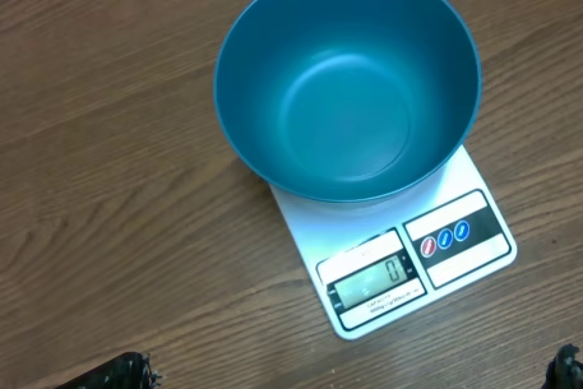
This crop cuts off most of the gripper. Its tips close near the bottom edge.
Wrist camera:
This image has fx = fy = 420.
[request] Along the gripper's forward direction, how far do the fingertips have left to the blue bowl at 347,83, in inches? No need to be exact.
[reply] 11 in.
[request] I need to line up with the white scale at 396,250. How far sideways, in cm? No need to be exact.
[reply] From here, 3 cm to the right.
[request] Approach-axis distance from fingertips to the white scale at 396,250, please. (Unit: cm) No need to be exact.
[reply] Roughly 20 cm ahead of the tips.
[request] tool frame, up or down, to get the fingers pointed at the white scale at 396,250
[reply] Shift down.
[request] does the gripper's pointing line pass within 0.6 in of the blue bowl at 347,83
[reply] No
